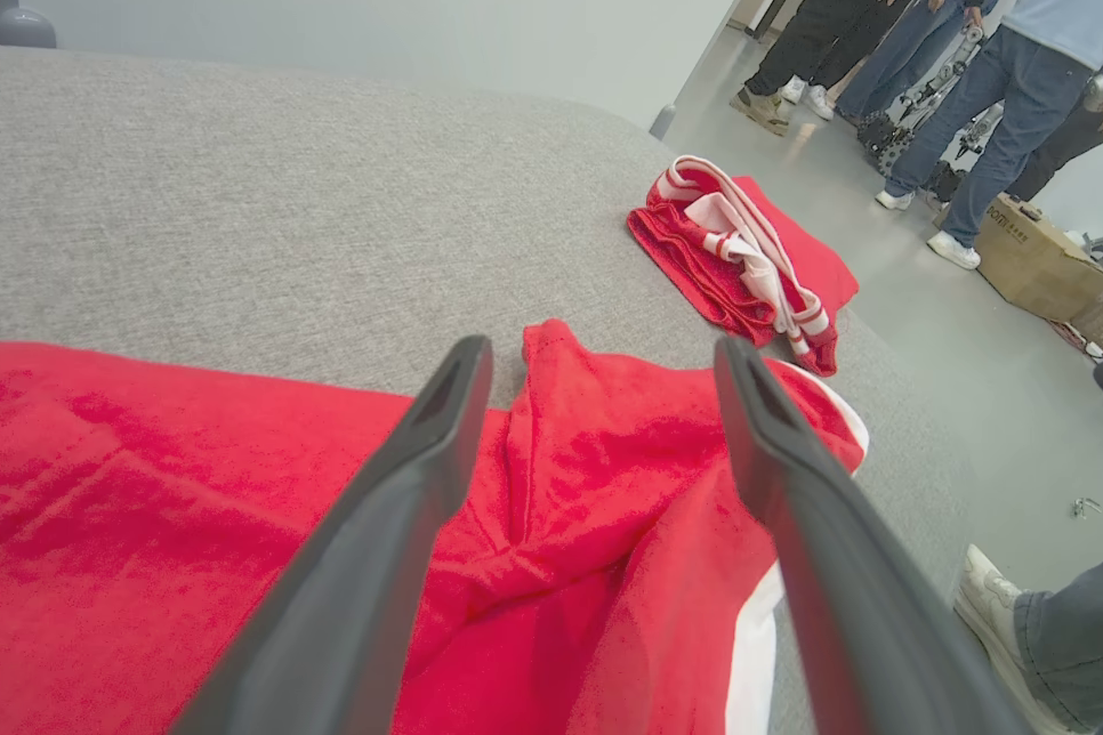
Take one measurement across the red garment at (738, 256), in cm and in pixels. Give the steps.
Real size ~ 14.7 cm
Edge pixels: (655, 184), (835, 342)
Size in the image = sqrt((835 - 655)**2 + (342 - 184)**2) = 240 px
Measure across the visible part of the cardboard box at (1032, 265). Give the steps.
Real size ~ 34.6 cm
Edge pixels: (1005, 298), (1062, 232)
Size in the image = sqrt((1062 - 1005)**2 + (298 - 232)**2) = 87 px
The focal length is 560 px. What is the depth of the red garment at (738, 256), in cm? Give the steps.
Depth = focal length * real size / size in the image = 560 * 14.7 / 240 = 34.3 cm
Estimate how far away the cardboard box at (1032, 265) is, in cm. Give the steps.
Depth = focal length * real size / size in the image = 560 * 34.6 / 87 = 222.7 cm
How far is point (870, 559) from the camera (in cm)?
6.2
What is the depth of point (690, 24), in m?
1.00
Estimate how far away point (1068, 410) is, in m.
1.80
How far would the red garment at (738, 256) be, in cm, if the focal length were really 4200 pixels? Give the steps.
Depth = focal length * real size / size in the image = 4200 * 14.7 / 240 = 257.2 cm
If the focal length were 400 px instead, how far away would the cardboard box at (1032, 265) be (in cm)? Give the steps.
Depth = focal length * real size / size in the image = 400 * 34.6 / 87 = 159.1 cm
